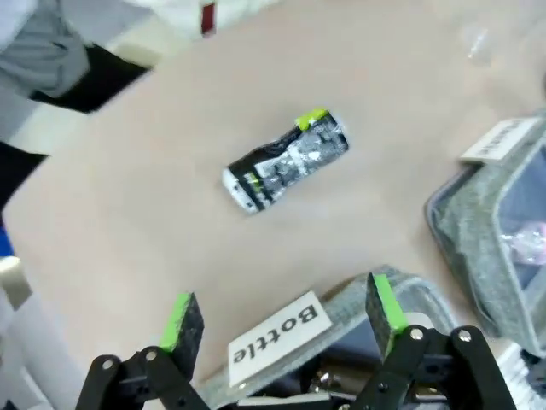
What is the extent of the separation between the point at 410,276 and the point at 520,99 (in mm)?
373

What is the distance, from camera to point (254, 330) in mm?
317

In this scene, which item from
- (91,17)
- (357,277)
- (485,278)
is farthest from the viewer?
(91,17)

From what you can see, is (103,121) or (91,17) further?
(91,17)

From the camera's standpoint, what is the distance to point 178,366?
0.327 feet

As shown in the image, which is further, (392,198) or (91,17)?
(91,17)

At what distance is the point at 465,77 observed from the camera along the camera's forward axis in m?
0.360

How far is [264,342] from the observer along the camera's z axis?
0.284 m

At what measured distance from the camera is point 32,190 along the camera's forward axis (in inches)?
13.34

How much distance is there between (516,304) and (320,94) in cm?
32.4

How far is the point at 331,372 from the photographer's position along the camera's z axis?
0.283 m

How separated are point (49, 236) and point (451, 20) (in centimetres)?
68.0

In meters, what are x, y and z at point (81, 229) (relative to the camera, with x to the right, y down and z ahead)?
(-0.240, 0.024, 0.335)

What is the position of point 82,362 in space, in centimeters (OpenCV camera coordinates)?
(-25.3, 20.2, 31.8)

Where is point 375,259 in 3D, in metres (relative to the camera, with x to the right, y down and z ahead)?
(0.115, 0.055, 0.331)

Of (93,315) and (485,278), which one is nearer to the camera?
(485,278)

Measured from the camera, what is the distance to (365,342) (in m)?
0.314

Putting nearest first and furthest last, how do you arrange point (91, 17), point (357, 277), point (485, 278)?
point (485, 278), point (357, 277), point (91, 17)

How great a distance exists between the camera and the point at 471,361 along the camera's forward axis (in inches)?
3.01

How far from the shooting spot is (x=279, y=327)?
0.971 ft

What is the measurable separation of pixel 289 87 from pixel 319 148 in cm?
10.6

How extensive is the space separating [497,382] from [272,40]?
16.14 inches

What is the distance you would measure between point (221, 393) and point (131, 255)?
7.25 inches
